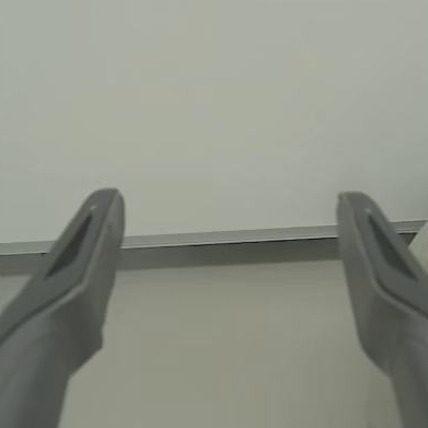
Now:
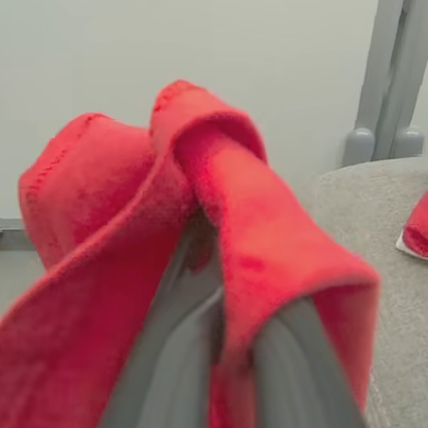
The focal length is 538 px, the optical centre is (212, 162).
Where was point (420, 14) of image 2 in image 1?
out of view
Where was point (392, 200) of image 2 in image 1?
out of view
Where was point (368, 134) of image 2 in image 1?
out of view
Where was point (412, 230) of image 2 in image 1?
out of view
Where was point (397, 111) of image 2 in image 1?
out of view
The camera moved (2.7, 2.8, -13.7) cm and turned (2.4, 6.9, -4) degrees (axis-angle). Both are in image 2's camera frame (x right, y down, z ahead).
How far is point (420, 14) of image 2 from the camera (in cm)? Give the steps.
In image 1: out of view, so can't triangulate
Estimated depth ≈ 65.1 cm
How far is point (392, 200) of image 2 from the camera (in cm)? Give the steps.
In image 1: out of view, so can't triangulate
Estimated depth ≈ 40.1 cm
